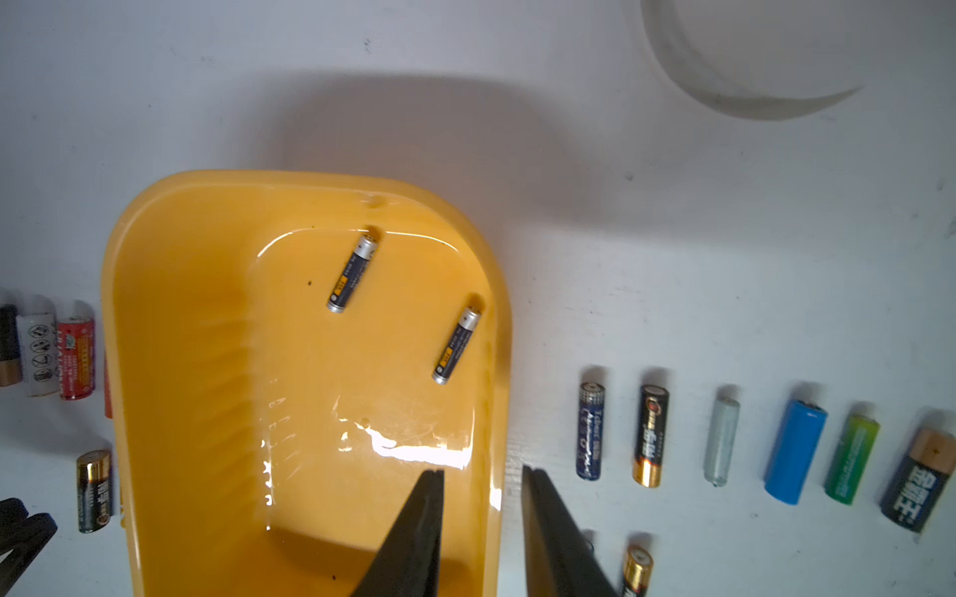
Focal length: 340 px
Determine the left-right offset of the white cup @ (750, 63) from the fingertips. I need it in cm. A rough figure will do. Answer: 13 centimeters right
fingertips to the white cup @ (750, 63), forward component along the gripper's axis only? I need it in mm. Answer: 123 millimeters
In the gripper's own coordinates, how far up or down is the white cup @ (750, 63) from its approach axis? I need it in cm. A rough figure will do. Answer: 11 centimeters up
